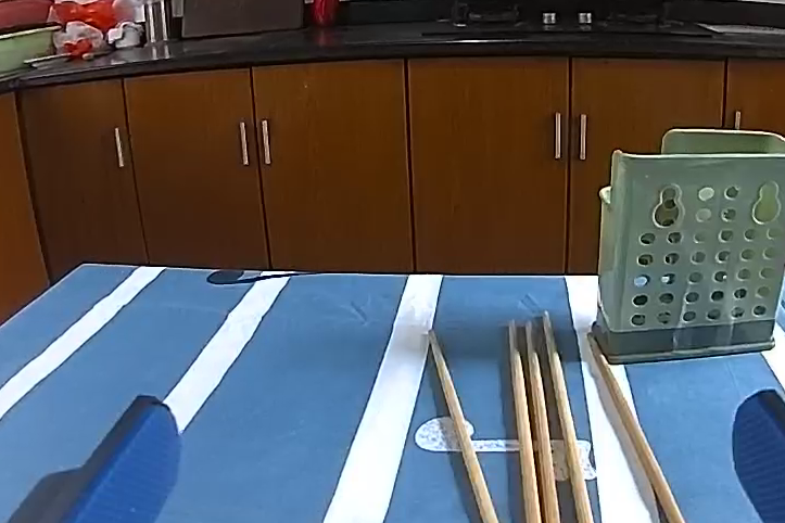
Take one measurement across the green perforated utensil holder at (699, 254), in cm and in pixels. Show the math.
True size ≈ 15.6 cm
Edges: (697, 356), (708, 129)
Size in the image = √((708 − 697)² + (356 − 129)²) = 227 px
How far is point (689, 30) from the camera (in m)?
1.63
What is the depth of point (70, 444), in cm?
33.0
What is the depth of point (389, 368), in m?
0.43
